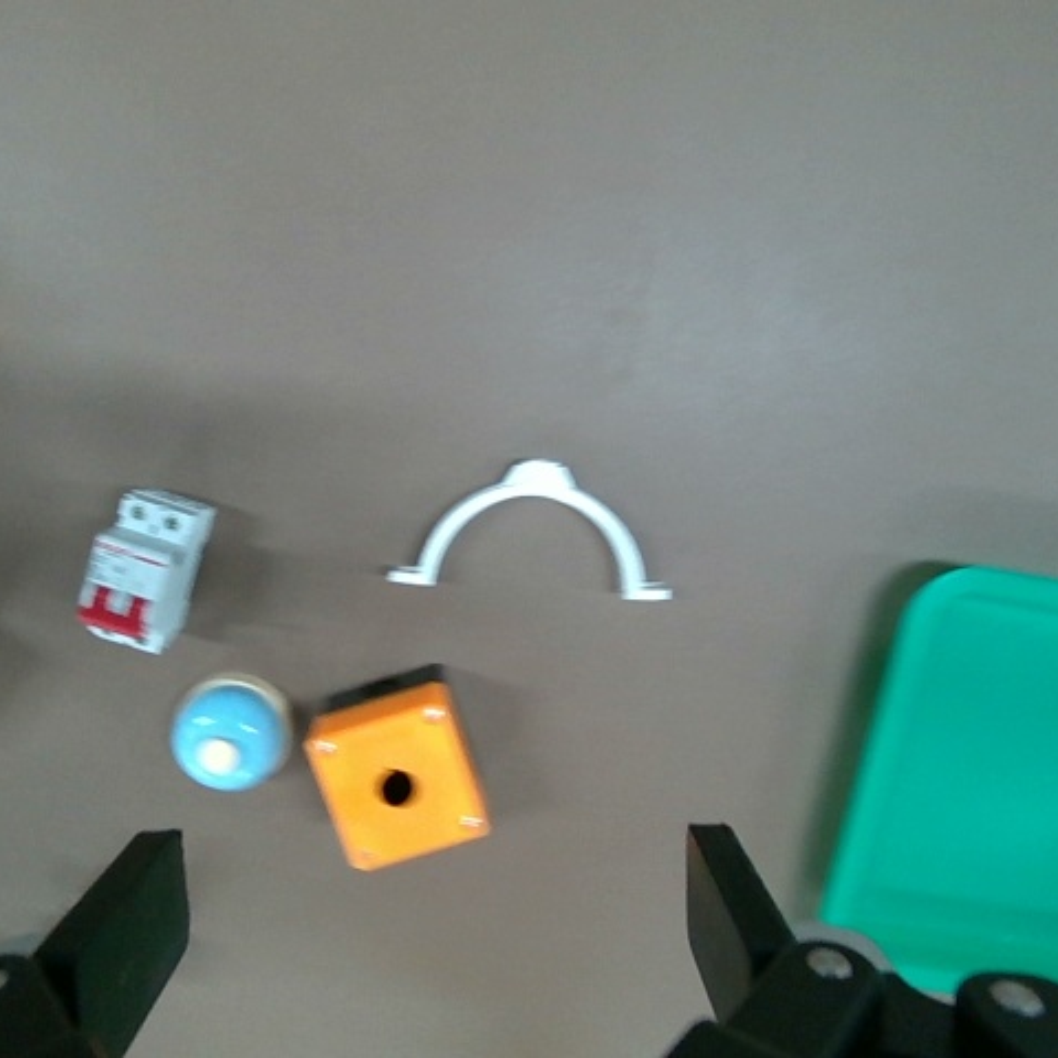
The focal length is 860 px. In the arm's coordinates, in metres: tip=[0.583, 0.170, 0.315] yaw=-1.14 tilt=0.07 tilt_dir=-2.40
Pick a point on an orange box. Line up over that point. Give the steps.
Orange box: at (397, 774)
Spot straight below the gripper: (455, 535)
Error right in the image: about -0.032 m
Error up in the image: about -0.118 m
Image right, in the arm's axes = (cos(yaw), sin(yaw)) = (cos(-1.14), sin(-1.14)) = (0.418, -0.909)
Image up, in the arm's axes = (-sin(yaw), cos(yaw)) = (0.909, 0.418)
Move = error right * image right + error up * image up = -0.032 * (0.418, -0.909) + (-0.118) * (0.909, 0.418) = (-0.121, -0.020) m
New position = tip + move = (0.583, 0.170) + (-0.121, -0.020) = (0.462, 0.150) m
Distance to move = sqrt((-0.121)^2 + (-0.020)^2) = 0.123 m
Lined up before moving (within 0.02 m)? 0.123 >= 0.02, so no
